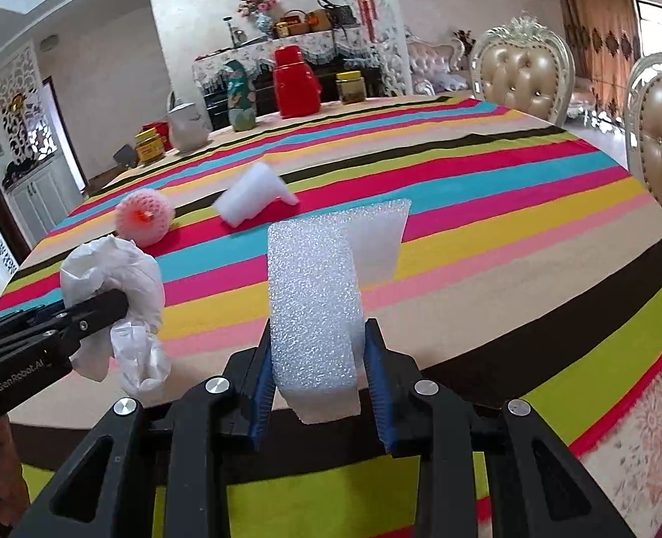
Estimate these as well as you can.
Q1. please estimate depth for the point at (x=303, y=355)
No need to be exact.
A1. It's roughly 102 mm from the lens.

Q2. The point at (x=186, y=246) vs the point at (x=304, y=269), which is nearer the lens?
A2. The point at (x=304, y=269) is the nearer one.

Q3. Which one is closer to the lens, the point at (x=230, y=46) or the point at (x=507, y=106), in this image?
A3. I'd say the point at (x=507, y=106).

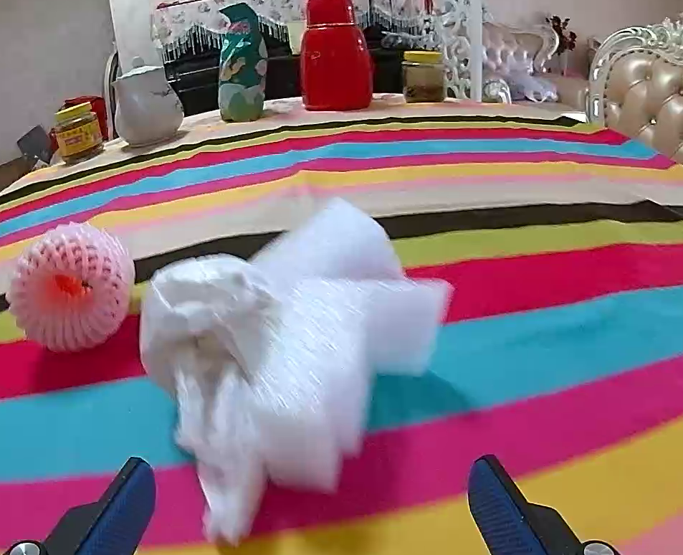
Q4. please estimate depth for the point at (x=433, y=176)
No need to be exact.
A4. It's roughly 477 mm from the lens.

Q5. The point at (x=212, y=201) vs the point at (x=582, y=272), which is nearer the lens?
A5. The point at (x=582, y=272) is the nearer one.

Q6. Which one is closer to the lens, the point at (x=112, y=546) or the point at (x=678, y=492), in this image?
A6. I'd say the point at (x=112, y=546).

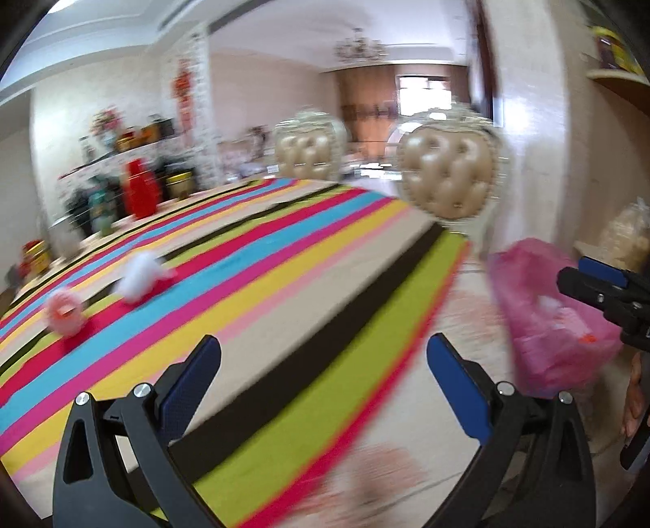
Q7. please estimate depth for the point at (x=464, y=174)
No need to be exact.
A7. It's roughly 825 mm from the lens.

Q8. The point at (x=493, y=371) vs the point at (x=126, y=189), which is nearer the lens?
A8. The point at (x=493, y=371) is the nearer one.

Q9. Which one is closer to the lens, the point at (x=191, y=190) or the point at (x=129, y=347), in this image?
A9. I'd say the point at (x=129, y=347).

